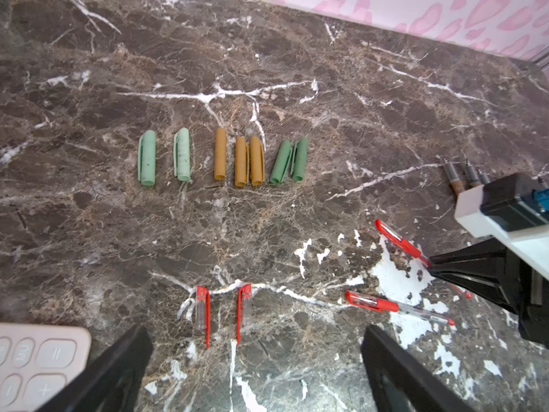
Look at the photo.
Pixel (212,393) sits 202 millimetres from the camera.
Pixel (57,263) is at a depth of 189 millimetres.
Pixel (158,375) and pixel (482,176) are 530 millimetres apart.
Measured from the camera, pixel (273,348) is 231 millimetres away.
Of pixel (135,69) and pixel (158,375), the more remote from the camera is pixel (135,69).
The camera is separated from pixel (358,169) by 340 millimetres.
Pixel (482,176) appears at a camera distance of 416 millimetres.
